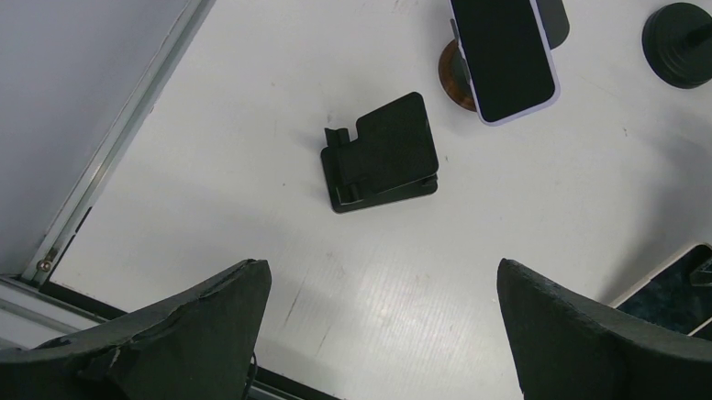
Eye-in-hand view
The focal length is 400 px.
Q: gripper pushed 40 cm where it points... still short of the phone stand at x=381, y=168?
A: no
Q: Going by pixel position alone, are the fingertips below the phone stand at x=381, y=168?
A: yes
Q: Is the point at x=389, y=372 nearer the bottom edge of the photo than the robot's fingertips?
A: yes
